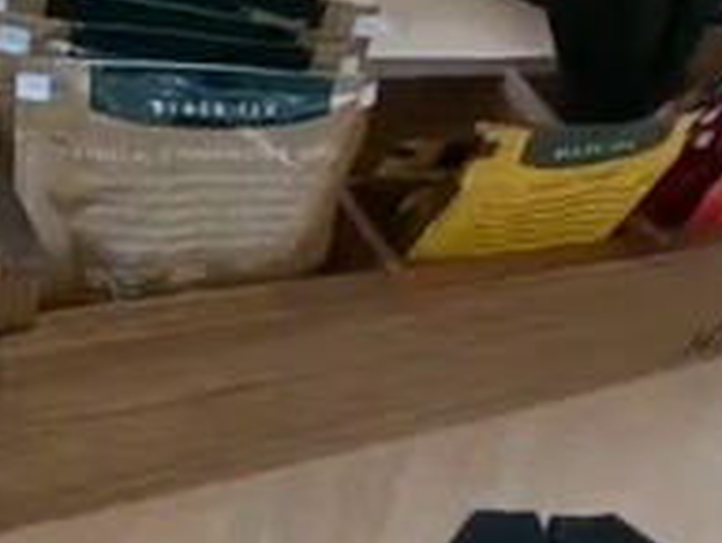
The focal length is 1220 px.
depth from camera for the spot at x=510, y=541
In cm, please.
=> 9.1 cm, roughly.
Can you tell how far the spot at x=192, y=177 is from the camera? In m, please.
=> Roughly 0.200 m.
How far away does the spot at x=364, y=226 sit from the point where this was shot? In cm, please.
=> The camera is 23.0 cm from the spot at x=364, y=226.
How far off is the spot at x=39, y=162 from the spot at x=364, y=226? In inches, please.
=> It comes to 2.6 in.
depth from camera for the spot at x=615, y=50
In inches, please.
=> I'd say 10.7 in.
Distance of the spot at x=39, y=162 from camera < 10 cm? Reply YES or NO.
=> NO
